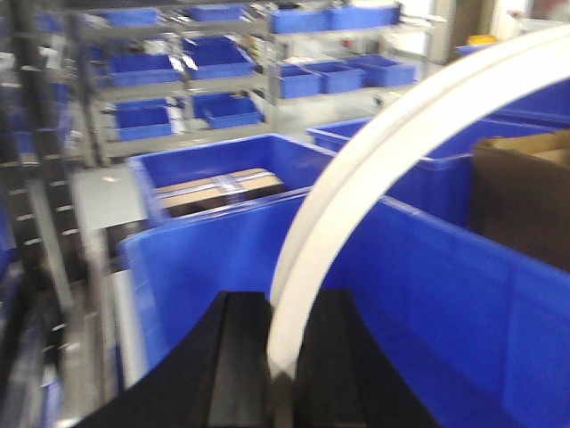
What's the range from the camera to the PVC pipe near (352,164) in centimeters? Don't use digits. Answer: eleven centimetres
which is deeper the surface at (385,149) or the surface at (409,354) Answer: the surface at (409,354)
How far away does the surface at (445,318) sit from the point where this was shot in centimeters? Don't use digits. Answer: forty-nine centimetres
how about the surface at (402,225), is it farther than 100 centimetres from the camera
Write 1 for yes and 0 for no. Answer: 0
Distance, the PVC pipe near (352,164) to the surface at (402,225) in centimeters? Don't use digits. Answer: forty-five centimetres
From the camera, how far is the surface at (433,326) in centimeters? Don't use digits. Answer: fifty-one centimetres
